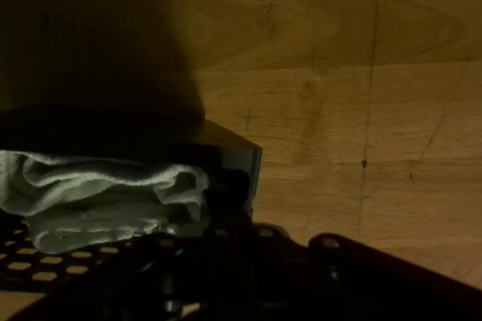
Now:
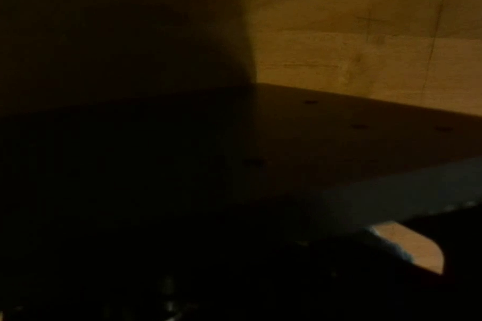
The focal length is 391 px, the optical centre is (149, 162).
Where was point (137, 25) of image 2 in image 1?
[144, 75]
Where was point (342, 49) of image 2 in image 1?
[293, 80]
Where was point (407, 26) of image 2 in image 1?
[346, 59]
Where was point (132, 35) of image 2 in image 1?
[142, 81]
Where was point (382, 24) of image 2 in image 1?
[324, 59]
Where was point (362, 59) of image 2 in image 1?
[311, 85]
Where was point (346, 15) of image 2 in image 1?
[294, 56]
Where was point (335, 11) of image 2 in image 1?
[284, 54]
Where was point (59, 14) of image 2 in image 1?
[97, 73]
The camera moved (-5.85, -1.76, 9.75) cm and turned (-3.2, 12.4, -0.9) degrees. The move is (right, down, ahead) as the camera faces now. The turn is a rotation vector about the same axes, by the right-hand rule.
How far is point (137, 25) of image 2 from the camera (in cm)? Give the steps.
Match in image 1: (144, 75)
Lens distortion: small
Without the rotation = (144, 75) rotated by (3.2, -12.4, 0.9) degrees = (59, 48)
Disparity in x = 59 - 137 = -78 px
Pixels from centre = 59 - 149 = -90 px
Depth = (focal length × move right - pixels from centre × move ahead) / disparity = (391 × (-5.85) - (-90) × 9.75) / (-78) = (-2287.35 - (-877.5)) / (-78) = -1409.85 / (-78) = 18.1 cm
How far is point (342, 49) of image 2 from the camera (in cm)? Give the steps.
Match in image 1: (293, 80)
Lens distortion: small
Without the rotation = (293, 80) rotated by (3.2, -12.4, 0.9) degrees = (205, 63)
Disparity in x = 205 - 342 = -137 px
Pixels from centre = 205 - 149 = 56 px
Depth = (focal length × move right - pixels from centre × move ahead) / disparity = (391 × (-5.85) - 56 × 9.75) / (-137) = (-2287.35 - 546) / (-137) = -2833.35 / (-137) = 20.7 cm
